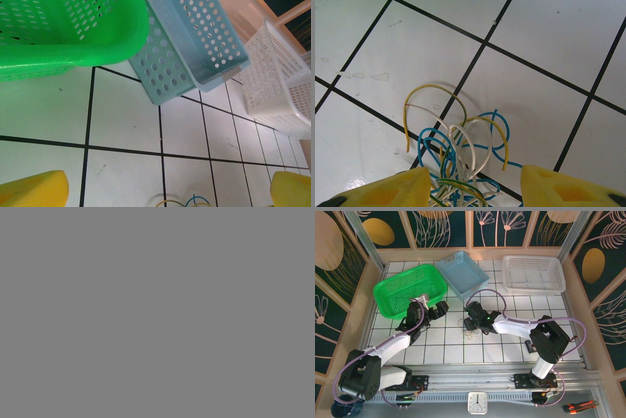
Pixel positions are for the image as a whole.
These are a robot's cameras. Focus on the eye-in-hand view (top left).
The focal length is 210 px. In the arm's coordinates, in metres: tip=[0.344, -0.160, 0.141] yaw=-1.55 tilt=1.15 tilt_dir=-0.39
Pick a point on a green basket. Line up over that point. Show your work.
Green basket: pixel (78, 37)
Where the gripper would land: (67, 202)
Error right in the picture ~ -0.035 m (measured in the arm's xy plane; from this camera angle, the point appears right of the landing spot)
Error up in the picture ~ 0.161 m
Picture right, in the arm's axes = (cos(yaw), sin(yaw)) = (cos(-1.55), sin(-1.55)) = (0.021, -1.000)
Picture up, in the arm's axes = (-sin(yaw), cos(yaw)) = (1.000, 0.021)
Move = error right * picture right + error up * picture up = -0.035 * (0.021, -1.000) + 0.161 * (1.000, 0.021) = (0.160, 0.038) m
Goal = tip + move = (0.344, -0.160) + (0.160, 0.038) = (0.504, -0.122) m
Distance to move = sqrt(0.160**2 + 0.038**2) = 0.164 m
Lined up to begin with (within 0.02 m)? 0.164 >= 0.02, so no
